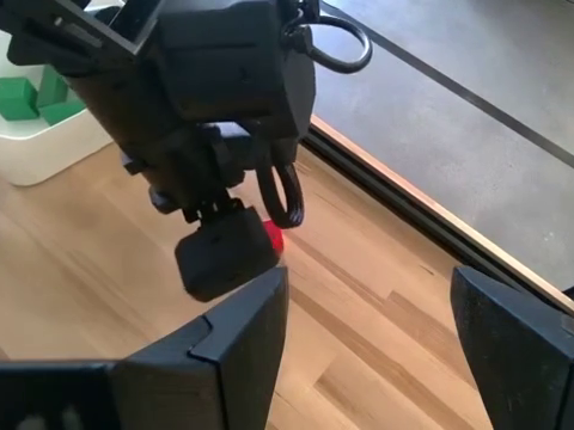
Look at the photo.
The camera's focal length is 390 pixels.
Along the viewing direction, how far away is the green bar block located at <12, 96>? 14.9 in.
Estimate the left/right move needed to align the gripper with the green bar block located at <12, 96>. 13.1 in left.
How far must the jaws travel forward to reach the level of the white bin located at <28, 149>? Roughly 9.6 in.
Sideways move to line up with the white bin located at <28, 149>, please. Just about 11.3 in left.
